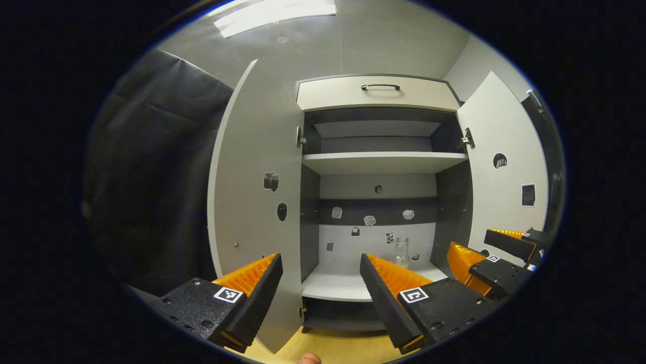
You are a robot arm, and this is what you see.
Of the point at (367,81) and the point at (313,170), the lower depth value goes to the point at (367,81).
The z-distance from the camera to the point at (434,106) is 32.0 centimetres.
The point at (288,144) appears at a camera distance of 33.9 centimetres.
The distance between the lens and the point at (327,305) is 46.5 centimetres.
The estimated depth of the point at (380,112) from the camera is 39.6 centimetres.
